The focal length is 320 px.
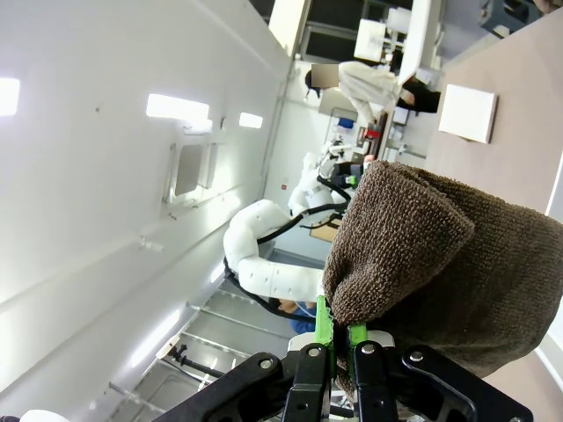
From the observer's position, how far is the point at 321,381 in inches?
3.36

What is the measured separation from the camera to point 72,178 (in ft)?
5.602

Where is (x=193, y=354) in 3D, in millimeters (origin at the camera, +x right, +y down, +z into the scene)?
(-934, 1517, 3341)

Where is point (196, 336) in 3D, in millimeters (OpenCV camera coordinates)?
(-962, 1392, 3620)

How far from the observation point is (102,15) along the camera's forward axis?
1.456 metres

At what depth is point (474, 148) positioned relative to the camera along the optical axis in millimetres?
594

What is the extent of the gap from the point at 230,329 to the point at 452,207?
4103 mm

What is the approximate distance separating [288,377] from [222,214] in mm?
4420

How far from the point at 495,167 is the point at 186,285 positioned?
12.382 ft

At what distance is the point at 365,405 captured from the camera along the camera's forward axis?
2.87 inches

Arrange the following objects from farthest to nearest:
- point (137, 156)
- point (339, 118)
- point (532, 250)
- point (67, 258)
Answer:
1. point (339, 118)
2. point (137, 156)
3. point (67, 258)
4. point (532, 250)

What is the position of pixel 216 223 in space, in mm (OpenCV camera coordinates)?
(-816, 42, 4337)

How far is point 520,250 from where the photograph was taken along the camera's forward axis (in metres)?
0.110

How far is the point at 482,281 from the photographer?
116 mm

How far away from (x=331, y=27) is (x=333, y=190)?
229.08 inches

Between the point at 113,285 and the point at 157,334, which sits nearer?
the point at 113,285

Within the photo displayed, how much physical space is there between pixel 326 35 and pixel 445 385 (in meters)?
6.688

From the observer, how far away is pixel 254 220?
3.359 ft

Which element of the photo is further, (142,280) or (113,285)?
(142,280)

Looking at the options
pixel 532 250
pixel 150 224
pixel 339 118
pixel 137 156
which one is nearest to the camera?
pixel 532 250

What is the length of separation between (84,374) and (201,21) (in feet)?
10.677

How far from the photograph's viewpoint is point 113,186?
213.0 centimetres

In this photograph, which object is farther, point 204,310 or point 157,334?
point 204,310
